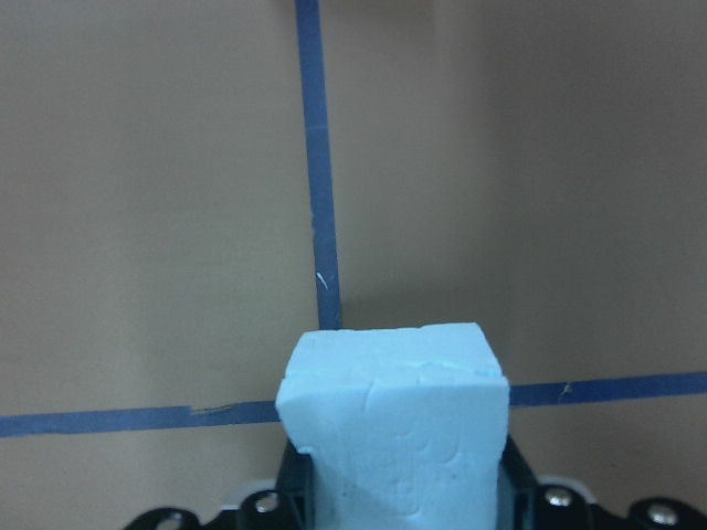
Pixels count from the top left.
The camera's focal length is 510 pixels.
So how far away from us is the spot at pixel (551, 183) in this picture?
approx. 217 mm

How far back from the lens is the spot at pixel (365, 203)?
approx. 219 mm

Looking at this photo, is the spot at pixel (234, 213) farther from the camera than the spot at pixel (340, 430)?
yes

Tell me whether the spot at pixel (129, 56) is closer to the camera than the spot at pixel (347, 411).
no

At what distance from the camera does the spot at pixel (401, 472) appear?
approx. 133 mm

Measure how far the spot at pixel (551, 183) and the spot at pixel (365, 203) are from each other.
approx. 79 mm

